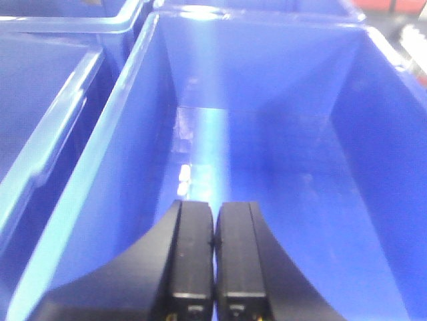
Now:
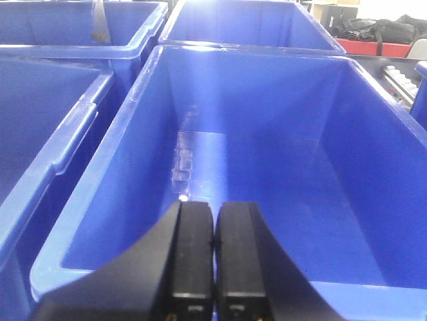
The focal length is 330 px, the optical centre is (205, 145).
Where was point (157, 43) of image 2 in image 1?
[152, 9]
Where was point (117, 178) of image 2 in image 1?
[107, 180]
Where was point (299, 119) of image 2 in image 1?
[308, 94]
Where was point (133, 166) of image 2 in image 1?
[126, 160]
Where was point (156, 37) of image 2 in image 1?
[151, 3]
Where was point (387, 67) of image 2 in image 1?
[404, 29]
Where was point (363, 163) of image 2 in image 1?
[376, 149]
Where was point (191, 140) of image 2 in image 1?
[191, 118]
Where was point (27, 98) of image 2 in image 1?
[11, 77]
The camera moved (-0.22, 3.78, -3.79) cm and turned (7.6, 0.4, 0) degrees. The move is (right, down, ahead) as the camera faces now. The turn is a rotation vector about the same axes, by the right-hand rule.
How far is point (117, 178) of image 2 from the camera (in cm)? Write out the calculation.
Match in image 1: (107, 180)
Lens distortion: small
With the camera's turn undone = (107, 180) rotated by (-7.6, -0.4, 0) degrees = (102, 225)
Disparity in y = 225 - 178 = 47 px
Pixels from centre = 225 - 145 = 80 px
Depth = (focal length * move down - pixels from centre * move ahead) / disparity = (330 * 3.78 - 80 * (-3.79)) / 47 = (1247.4 - (-303.2)) / 47 = 1550.6 / 47 = 33.0 cm
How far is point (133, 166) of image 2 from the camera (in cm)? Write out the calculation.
Match in image 1: (126, 160)
Lens distortion: small
With the camera's turn undone = (126, 160) rotated by (-7.6, -0.4, 0) degrees = (122, 204)
Disparity in y = 204 - 166 = 38 px
Pixels from centre = 204 - 145 = 59 px
Depth = (focal length * move down - pixels from centre * move ahead) / disparity = (330 * 3.78 - 59 * (-3.79)) / 38 = (1247.4 - (-223.61)) / 38 = 1471.01 / 38 = 38.7 cm
